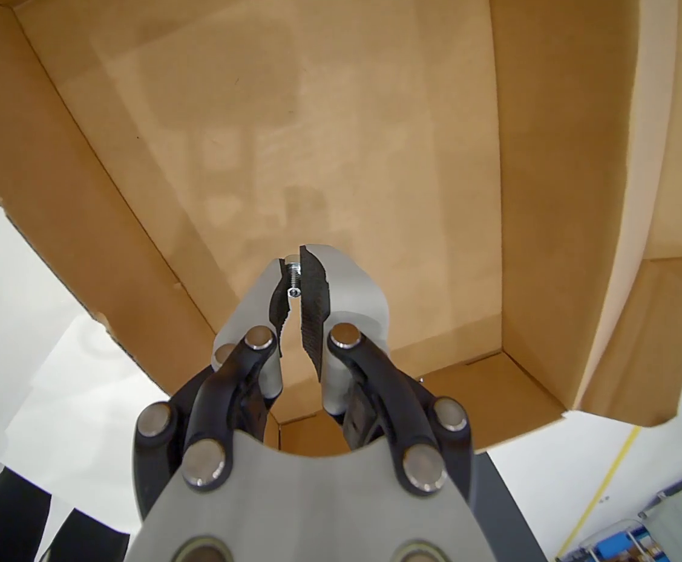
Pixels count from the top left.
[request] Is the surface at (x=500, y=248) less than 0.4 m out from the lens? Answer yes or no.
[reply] yes
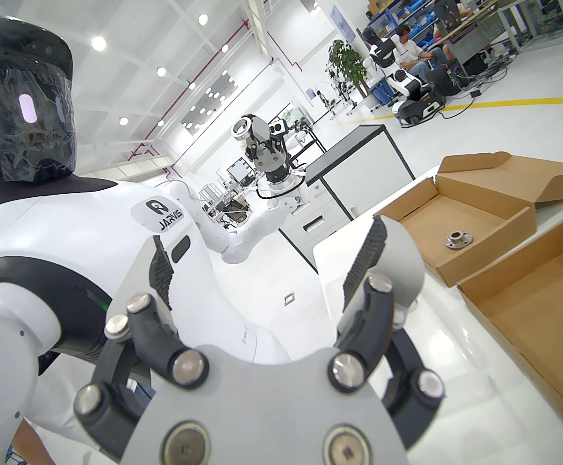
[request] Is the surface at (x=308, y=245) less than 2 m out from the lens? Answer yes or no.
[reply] yes
